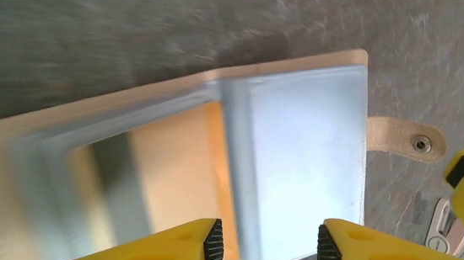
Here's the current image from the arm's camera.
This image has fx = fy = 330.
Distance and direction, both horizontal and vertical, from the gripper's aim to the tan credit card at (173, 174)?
3.5 centimeters left, 0.0 centimeters up.

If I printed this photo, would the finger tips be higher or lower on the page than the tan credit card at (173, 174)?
Lower.

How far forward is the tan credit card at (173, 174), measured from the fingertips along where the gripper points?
Roughly 2.7 centimeters.

